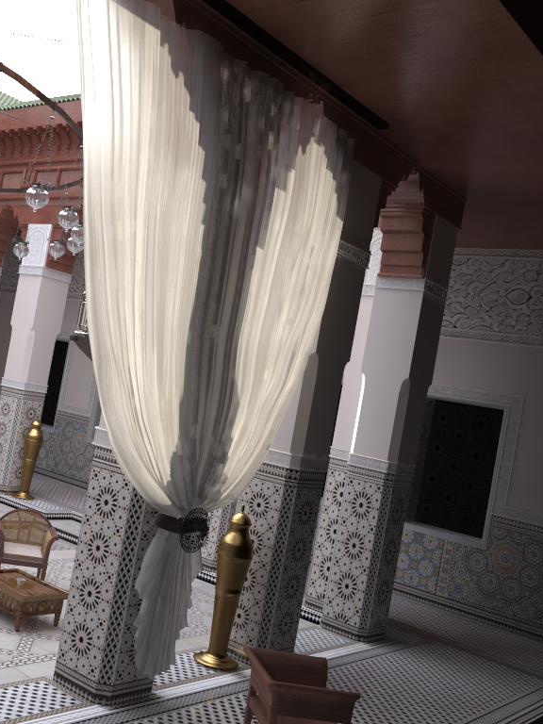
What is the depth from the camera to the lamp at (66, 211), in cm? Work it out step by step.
Opposite edges: (79, 146), (75, 227)
Actual span across the line of sight ≈ 29.5 cm
Span in the image = √((79 - 75)² + (227 - 146)²) = 81 px
Focal length ≈ 840 px
Distance from the camera = focal length · actual span / span in the image = 840 · 29.5 / 81 = 305.9 cm
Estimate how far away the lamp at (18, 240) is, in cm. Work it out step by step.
Opposite edges: (26, 204), (24, 257)
Actual span across the line of sight ≈ 27.0 cm
Span in the image = √((26 - 24)² + (257 - 204)²) = 53 px
Distance from the camera = focal length · actual span / span in the image = 840 · 27.0 / 53 = 427.9 cm
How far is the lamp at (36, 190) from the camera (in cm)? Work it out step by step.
Opposite edges: (52, 115), (45, 206)
Actual span across the line of sight ≈ 30.0 cm
Span in the image = √((52 - 45)² + (206 - 115)²) = 91 px
Distance from the camera = focal length · actual span / span in the image = 840 · 30.0 / 91 = 276.9 cm
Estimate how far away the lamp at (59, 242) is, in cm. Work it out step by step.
Opposite edges: (63, 192), (57, 260)
Actual span across the line of sight ≈ 32.0 cm
Span in the image = √((63 - 57)² + (260 - 192)²) = 68 px
Distance from the camera = focal length · actual span / span in the image = 840 · 32.0 / 68 = 395.3 cm
